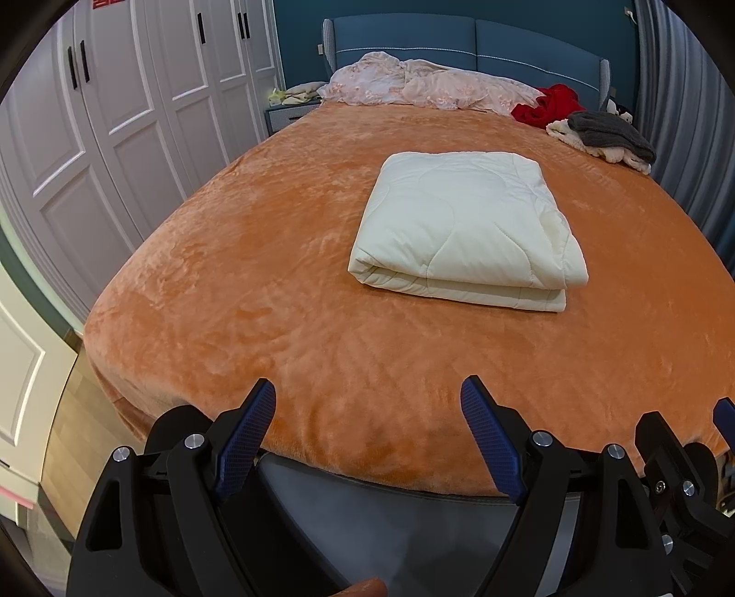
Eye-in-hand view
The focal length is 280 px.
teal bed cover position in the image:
not in the image
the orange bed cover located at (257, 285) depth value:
345 millimeters
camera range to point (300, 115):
1526 millimeters
